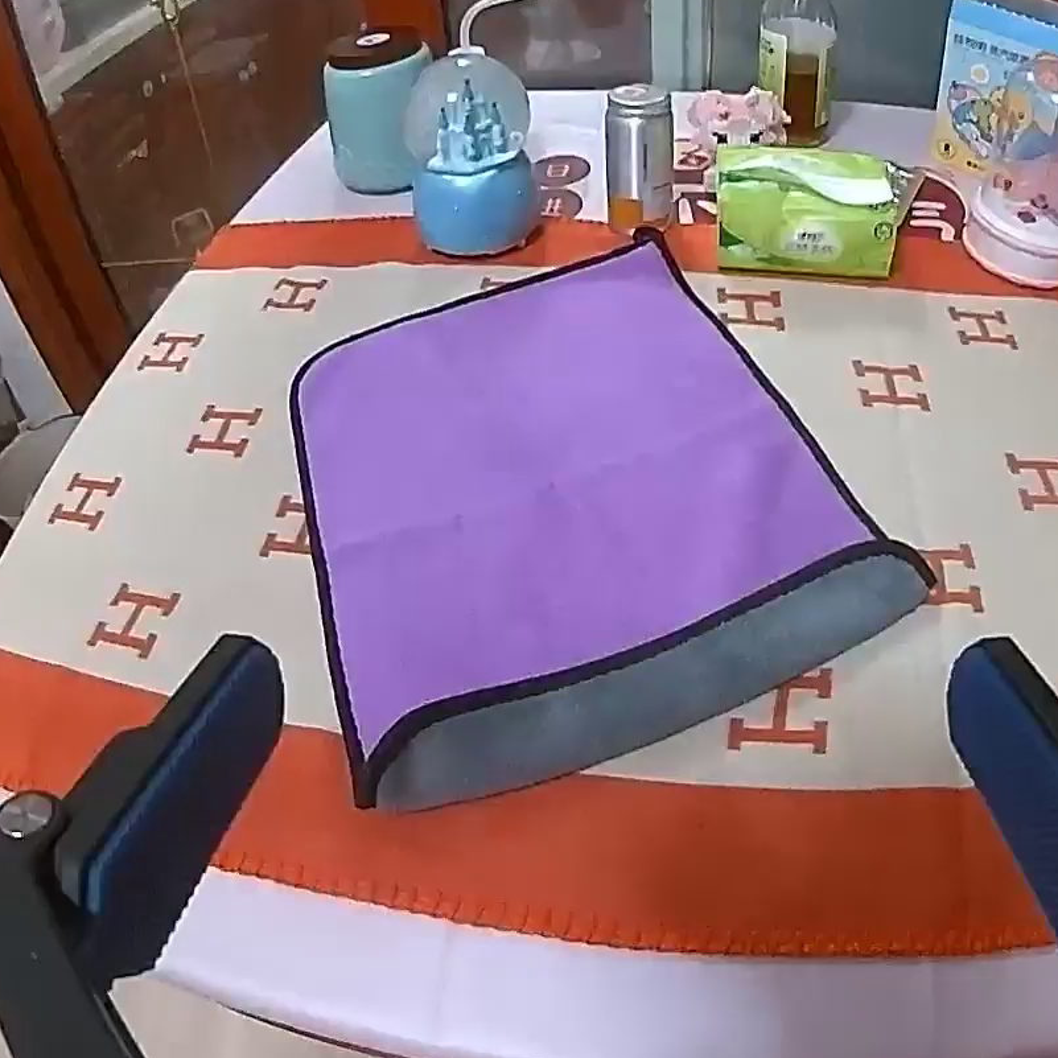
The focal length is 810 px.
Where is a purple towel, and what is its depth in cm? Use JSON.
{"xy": [573, 499], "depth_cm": 44.5}
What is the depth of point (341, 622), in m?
0.390
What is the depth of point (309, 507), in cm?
44.2
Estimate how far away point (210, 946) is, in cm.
27.0
